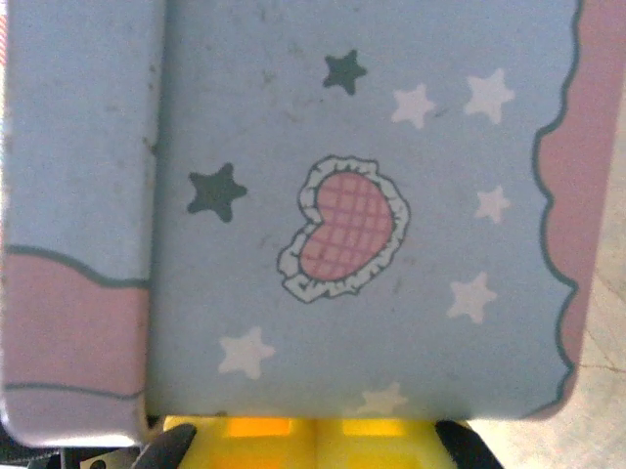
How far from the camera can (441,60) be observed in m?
0.056

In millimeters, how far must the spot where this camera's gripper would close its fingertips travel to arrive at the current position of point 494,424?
59

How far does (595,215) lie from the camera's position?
0.060 meters

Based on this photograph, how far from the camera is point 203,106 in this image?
55 millimetres

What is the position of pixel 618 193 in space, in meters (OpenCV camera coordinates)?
(0.060, -0.008, 0.073)

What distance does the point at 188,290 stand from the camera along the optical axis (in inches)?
2.28

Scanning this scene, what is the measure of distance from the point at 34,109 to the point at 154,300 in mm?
32

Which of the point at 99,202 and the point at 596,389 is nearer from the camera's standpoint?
the point at 99,202

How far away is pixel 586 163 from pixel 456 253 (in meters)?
0.025

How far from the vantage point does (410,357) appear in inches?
2.37

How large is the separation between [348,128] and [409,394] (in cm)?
4.3

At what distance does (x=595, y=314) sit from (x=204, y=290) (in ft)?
0.257

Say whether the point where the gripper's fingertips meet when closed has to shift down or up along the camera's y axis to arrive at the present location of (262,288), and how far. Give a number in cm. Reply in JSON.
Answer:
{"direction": "up", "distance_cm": 2.7}

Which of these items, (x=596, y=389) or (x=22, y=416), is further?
(x=596, y=389)

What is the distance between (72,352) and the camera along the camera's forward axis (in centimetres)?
5.7

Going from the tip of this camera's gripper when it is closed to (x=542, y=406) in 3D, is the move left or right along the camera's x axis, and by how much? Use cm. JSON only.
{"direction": "right", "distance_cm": 3.8}

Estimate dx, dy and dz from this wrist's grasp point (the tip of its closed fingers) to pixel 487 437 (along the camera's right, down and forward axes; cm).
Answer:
(5.2, 2.5, 2.2)

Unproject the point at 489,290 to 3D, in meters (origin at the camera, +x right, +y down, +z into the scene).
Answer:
(0.029, 0.009, 0.060)

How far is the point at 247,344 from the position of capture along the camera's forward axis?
0.059 metres

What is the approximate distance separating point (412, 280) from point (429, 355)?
12mm

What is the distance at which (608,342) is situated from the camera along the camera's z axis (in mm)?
76

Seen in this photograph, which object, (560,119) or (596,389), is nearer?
(560,119)

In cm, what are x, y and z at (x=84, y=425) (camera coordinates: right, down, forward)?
(-3.5, 3.0, 5.9)

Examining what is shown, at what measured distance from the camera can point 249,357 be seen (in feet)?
0.193

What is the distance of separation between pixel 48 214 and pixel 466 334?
0.066m
